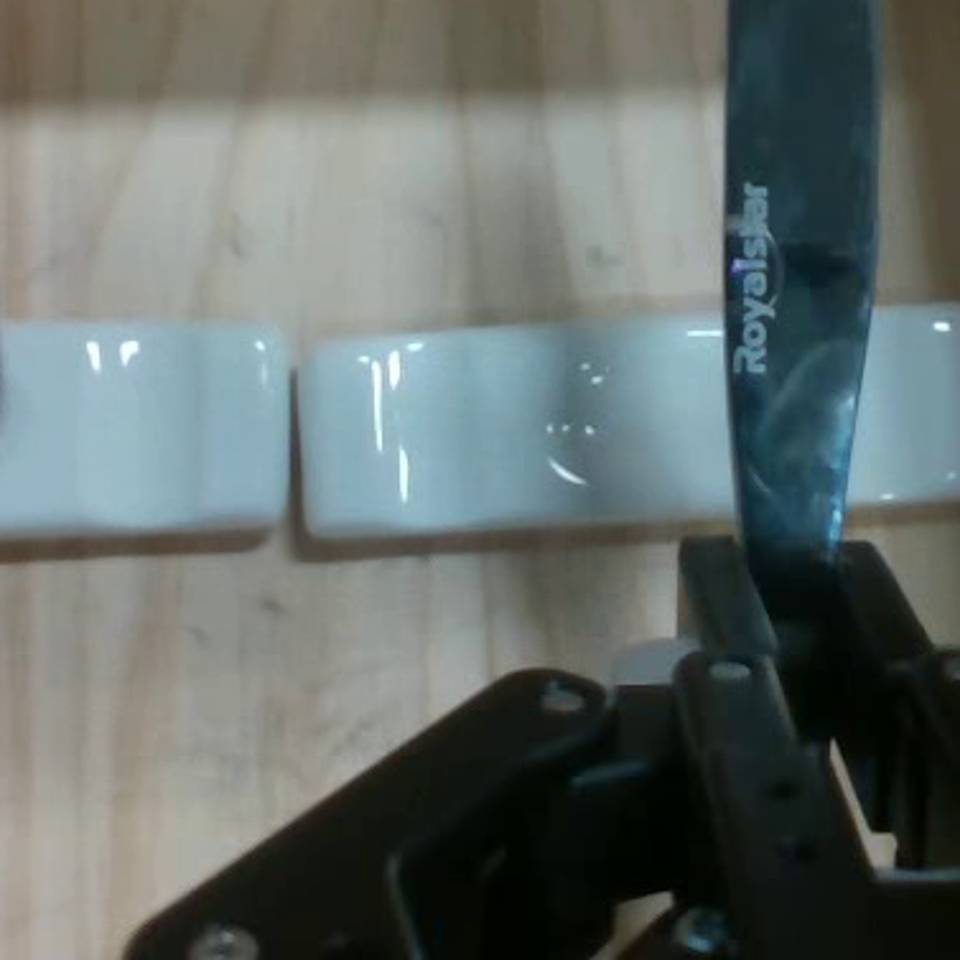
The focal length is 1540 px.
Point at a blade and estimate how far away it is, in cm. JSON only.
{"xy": [805, 113], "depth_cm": 17.3}
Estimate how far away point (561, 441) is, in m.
0.25
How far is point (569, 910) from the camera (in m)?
0.13
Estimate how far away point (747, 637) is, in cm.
14.9
